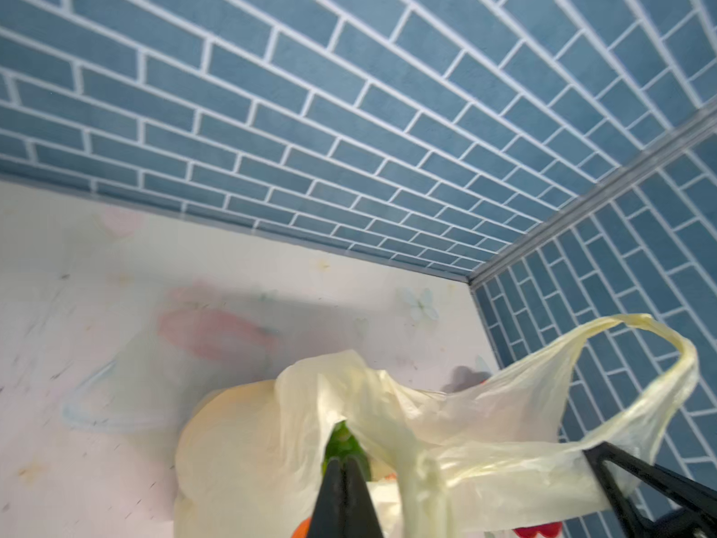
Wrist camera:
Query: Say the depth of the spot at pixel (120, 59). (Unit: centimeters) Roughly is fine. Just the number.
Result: 31
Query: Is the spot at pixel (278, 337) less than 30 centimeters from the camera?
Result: nope
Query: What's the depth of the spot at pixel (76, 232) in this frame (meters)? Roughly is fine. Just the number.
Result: 0.39
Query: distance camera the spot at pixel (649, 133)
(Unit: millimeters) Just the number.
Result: 585
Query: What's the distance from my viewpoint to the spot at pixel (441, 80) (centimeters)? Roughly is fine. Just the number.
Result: 42
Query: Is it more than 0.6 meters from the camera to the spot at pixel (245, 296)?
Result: nope
